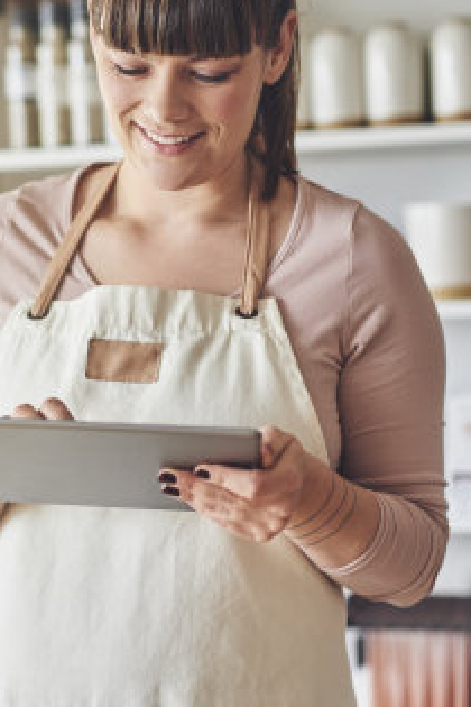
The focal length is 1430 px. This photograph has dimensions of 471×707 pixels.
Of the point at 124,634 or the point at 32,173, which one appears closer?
the point at 124,634

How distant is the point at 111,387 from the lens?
1384 mm

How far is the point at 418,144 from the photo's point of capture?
8.84ft

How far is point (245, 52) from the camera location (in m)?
1.35

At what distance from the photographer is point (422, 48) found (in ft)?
9.00

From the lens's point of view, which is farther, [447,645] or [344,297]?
[447,645]

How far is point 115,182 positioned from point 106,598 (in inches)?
17.5

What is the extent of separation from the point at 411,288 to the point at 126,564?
1.26 feet

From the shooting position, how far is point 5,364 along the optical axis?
4.59 ft

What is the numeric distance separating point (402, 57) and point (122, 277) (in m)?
1.35

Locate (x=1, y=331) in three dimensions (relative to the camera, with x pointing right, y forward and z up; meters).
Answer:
(-0.24, 1.43, 0.02)

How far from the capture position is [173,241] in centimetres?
146

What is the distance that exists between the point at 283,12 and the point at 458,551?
1.64 meters

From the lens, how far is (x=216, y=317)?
1393mm

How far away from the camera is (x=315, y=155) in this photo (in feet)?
9.48

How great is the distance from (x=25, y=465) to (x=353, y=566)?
0.33m

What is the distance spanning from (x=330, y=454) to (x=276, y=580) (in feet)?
0.45

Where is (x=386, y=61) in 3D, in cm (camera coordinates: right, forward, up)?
(28, 264, 53)

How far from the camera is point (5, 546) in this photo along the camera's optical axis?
1.36 m

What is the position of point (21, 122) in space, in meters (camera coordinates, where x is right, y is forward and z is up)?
(-0.42, 2.80, 0.45)

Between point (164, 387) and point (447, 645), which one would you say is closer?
point (164, 387)
